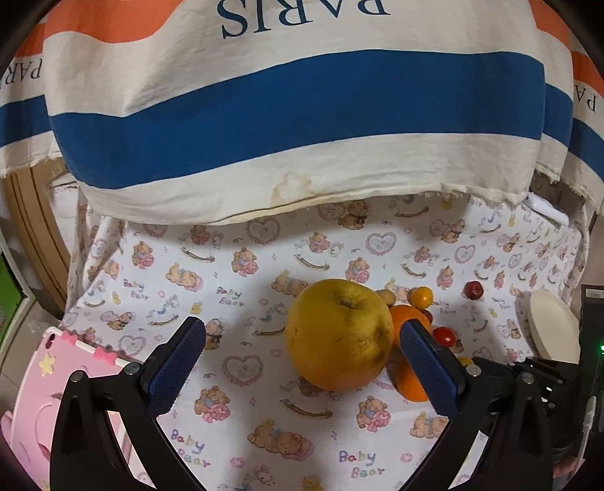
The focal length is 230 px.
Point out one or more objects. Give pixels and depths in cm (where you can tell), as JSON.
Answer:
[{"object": "pink plastic case", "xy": [49, 382]}, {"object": "cream plate", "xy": [553, 325]}, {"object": "big yellow pomelo", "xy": [338, 334], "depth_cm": 14.0}]

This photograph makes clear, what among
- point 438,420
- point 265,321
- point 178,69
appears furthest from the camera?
point 265,321

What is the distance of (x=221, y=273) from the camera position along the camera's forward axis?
0.256 meters

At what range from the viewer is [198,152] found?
14.0 centimetres

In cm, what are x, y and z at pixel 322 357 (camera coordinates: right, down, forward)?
(1.4, 6.9, 14.1)

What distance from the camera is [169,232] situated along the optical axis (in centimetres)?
23.3

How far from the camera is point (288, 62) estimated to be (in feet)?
0.379

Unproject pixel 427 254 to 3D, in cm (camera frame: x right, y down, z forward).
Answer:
(15.7, 0.3, 25.9)

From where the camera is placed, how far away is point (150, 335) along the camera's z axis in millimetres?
202

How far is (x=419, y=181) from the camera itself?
14.7 centimetres

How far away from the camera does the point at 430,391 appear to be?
0.068m

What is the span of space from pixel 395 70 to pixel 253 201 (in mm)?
137

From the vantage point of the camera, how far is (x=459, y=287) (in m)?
0.273

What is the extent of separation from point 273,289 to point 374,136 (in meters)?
0.188

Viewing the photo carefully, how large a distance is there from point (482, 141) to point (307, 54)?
131mm

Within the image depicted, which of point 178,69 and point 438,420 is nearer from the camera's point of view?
point 178,69

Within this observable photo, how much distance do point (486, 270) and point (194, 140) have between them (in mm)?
395

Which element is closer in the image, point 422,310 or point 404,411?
point 404,411
